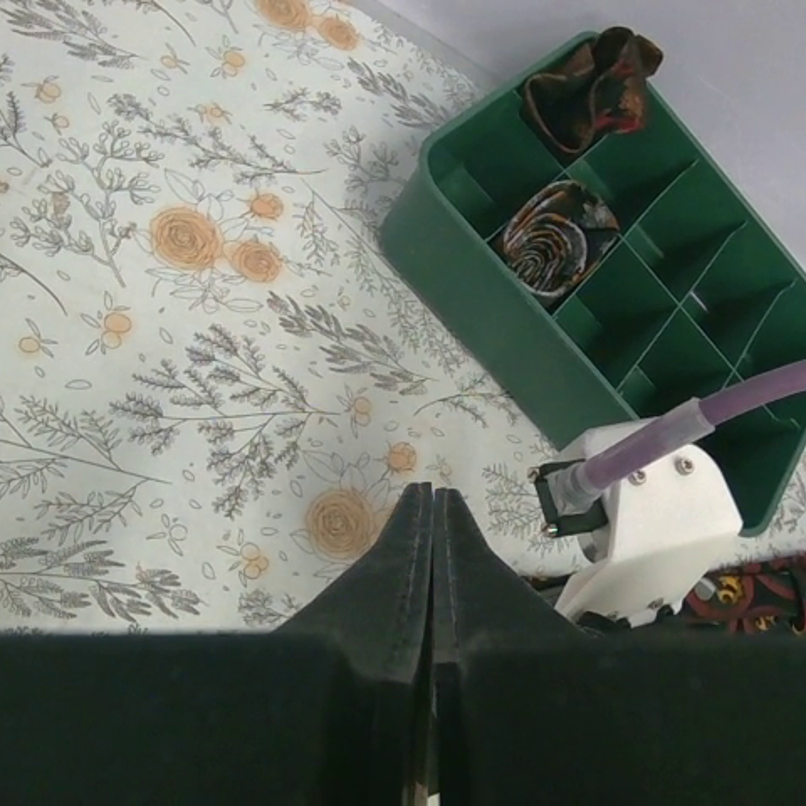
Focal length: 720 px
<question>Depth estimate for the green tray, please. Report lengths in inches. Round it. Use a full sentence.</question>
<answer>The distance from the camera to the green tray is 18 inches.</answer>
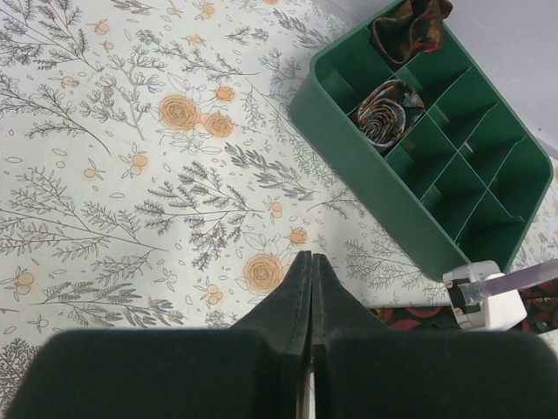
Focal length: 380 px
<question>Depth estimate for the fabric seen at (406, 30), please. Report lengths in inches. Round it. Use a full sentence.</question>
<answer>The distance from the camera to the fabric seen at (406, 30) is 17 inches.</answer>
